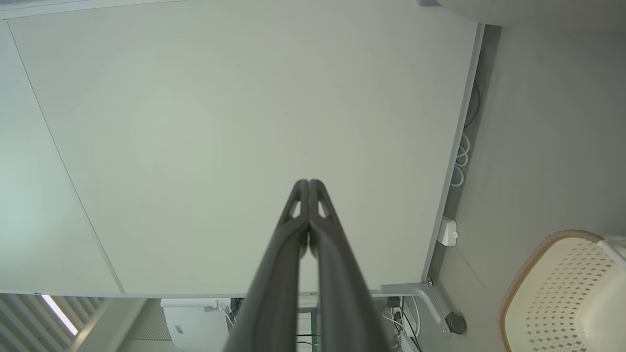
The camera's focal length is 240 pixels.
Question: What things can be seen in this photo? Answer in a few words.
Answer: Gripper, large pale panel, cables, perforated basket, floor

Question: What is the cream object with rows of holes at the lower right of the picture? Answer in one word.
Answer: Basket

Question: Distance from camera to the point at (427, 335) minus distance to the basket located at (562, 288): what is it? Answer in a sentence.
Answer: It's 65.2 cm farther away.

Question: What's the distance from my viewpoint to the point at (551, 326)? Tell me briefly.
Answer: Depth: 40.9 cm.

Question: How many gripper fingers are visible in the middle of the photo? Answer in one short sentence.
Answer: There are two gripper fingers.

